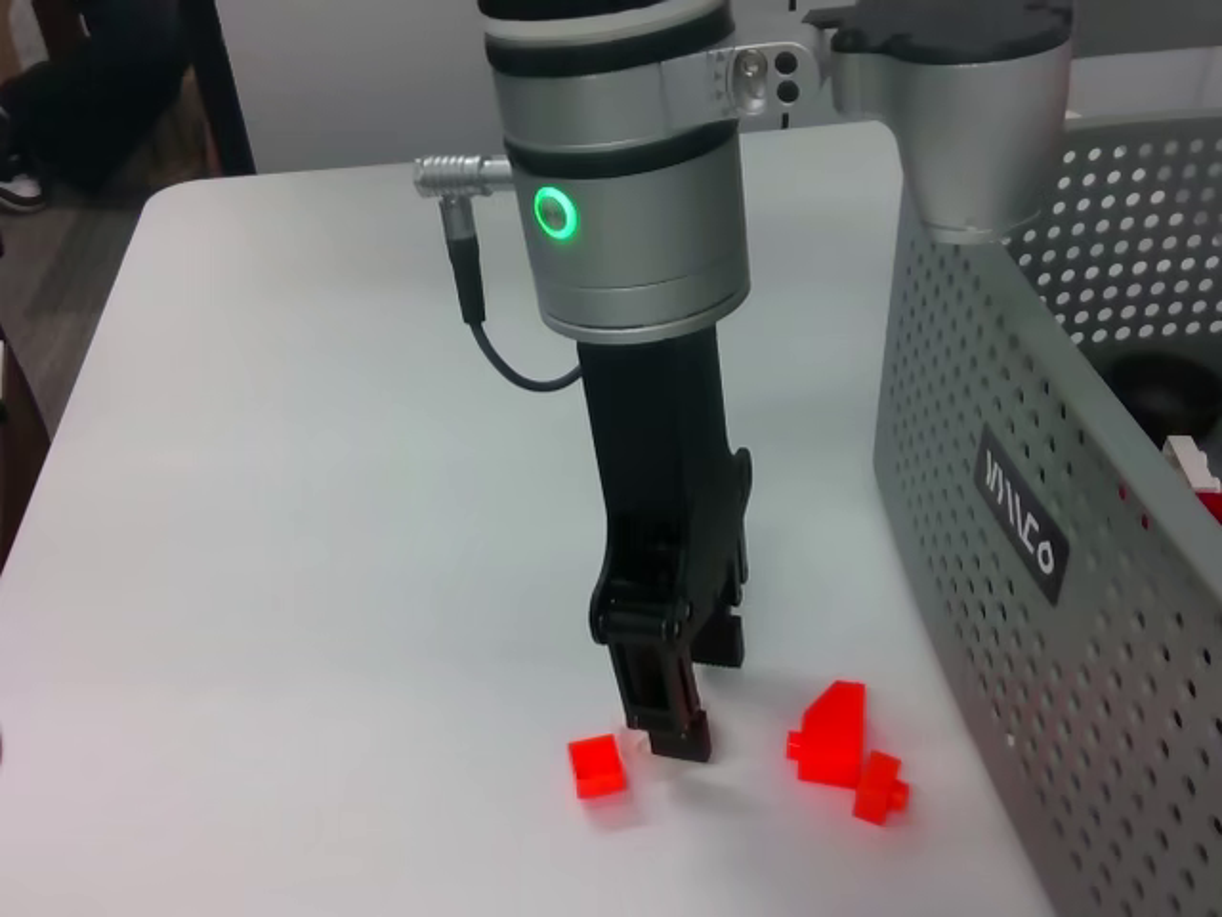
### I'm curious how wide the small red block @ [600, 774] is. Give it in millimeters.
15 mm

